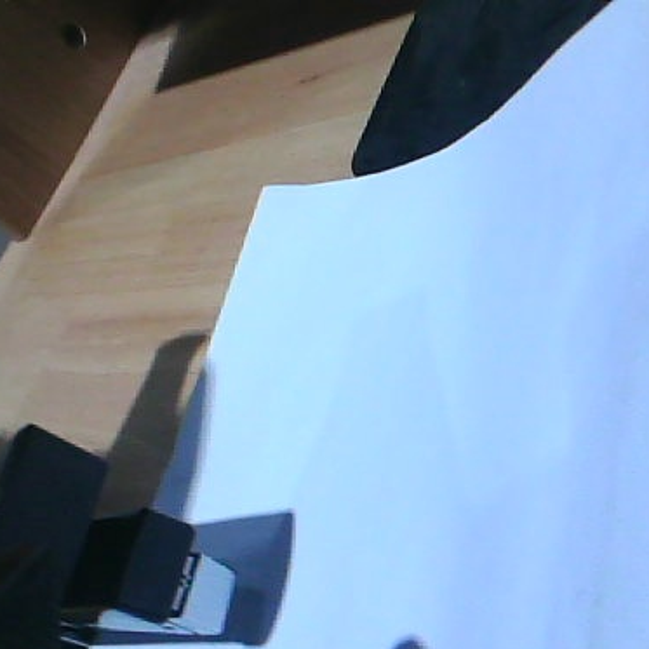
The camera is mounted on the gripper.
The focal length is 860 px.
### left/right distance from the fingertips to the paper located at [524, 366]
44 mm right

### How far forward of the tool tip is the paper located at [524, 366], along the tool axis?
102 mm

